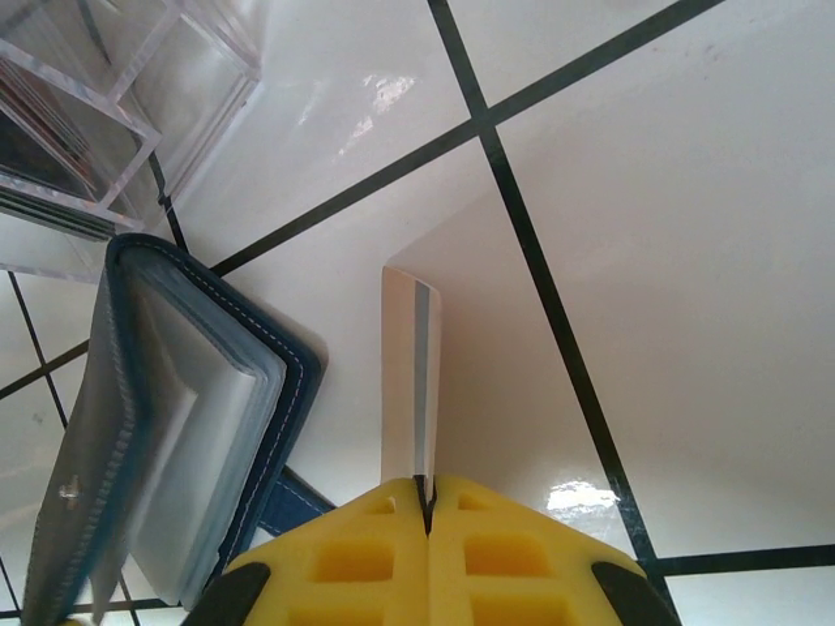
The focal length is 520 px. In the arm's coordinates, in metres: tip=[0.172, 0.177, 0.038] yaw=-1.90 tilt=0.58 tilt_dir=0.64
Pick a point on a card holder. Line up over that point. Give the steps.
Card holder: at (196, 397)
Where the gripper would land: (489, 448)
Gap right in the picture ≈ -0.072 m
Gap up in the picture ≈ 0.009 m
Picture right, in the arm's axes = (cos(yaw), sin(yaw)) = (cos(-1.90), sin(-1.90)) = (-0.323, -0.946)
Picture up, in the arm's axes = (-sin(yaw), cos(yaw)) = (0.946, -0.323)
Move = gap right × picture right + gap up × picture up = -0.072 × (-0.323, -0.946) + 0.009 × (0.946, -0.323) = (0.032, 0.065) m
Goal = tip + move = (0.172, 0.177) + (0.032, 0.065) = (0.204, 0.242) m
Length of the move = √(0.032² + 0.065²) = 0.072 m
Lined up already (within 0.02 m)? 0.072 ≥ 0.02, so no
